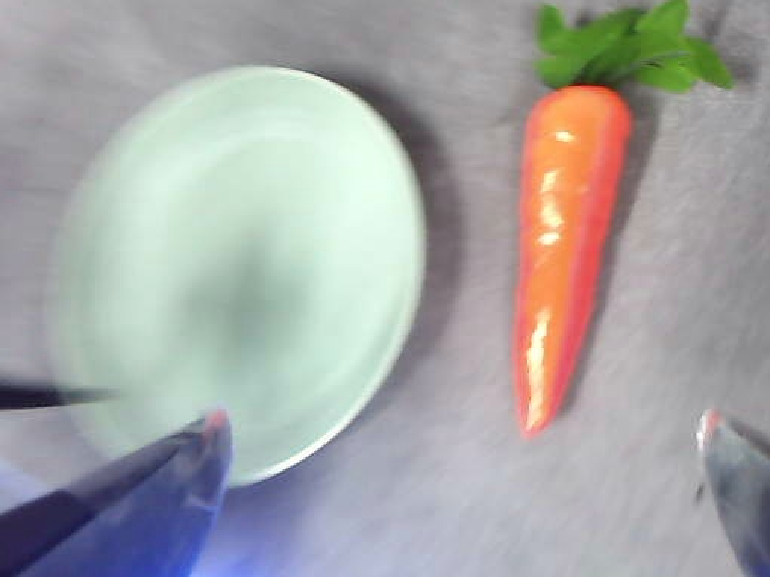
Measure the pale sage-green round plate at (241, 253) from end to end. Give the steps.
True span ≈ 16.9 cm
Edge pixels: (206, 407), (286, 70)
Apparent span = √((286 - 206)² + (407 - 70)²) = 346 px
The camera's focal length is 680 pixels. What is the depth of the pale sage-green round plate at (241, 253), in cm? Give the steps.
Depth = focal length × true span / apparent span = 680 × 16.9 / 346 = 33.2 cm
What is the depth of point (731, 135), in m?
0.285
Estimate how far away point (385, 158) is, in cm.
30.9
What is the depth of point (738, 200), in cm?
27.9
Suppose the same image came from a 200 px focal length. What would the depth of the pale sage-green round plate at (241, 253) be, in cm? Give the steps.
Depth = focal length × true span / apparent span = 200 × 16.9 / 346 = 9.8 cm
